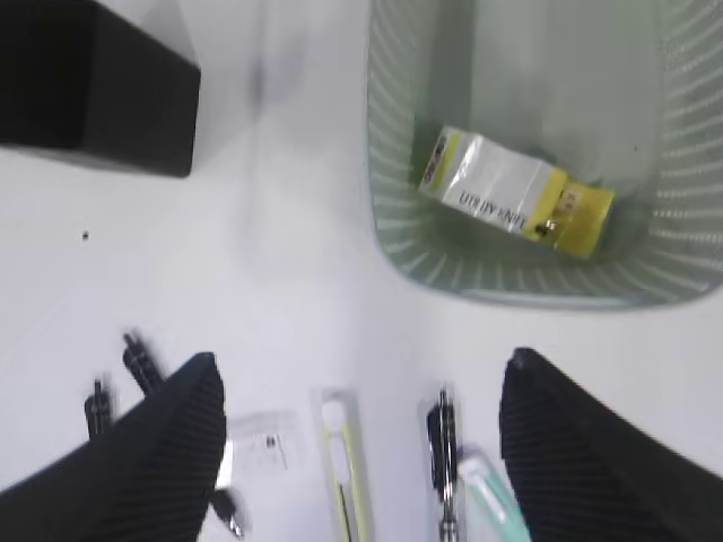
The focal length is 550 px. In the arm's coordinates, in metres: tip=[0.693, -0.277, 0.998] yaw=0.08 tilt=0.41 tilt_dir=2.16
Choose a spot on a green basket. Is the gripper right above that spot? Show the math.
Green basket: at (603, 89)
Where the gripper would land: (411, 288)
Offset right in the image ≈ 0.095 m
Offset up in the image ≈ 0.098 m
Image right, in the arm's axes = (cos(yaw), sin(yaw)) = (cos(0.08), sin(0.08)) = (0.997, 0.080)
Image up, in the arm's axes = (-sin(yaw), cos(yaw)) = (-0.080, 0.997)
Move = offset right × image right + offset up × image up = 0.095 × (0.997, 0.080) + 0.098 × (-0.080, 0.997) = (0.087, 0.105) m
Goal = tip + move = (0.693, -0.277) + (0.087, 0.105) = (0.780, -0.172) m
Distance to move = √(0.087² + 0.105²) = 0.136 m
Lined up (within 0.02 m)? 0.136 ≥ 0.02, so no
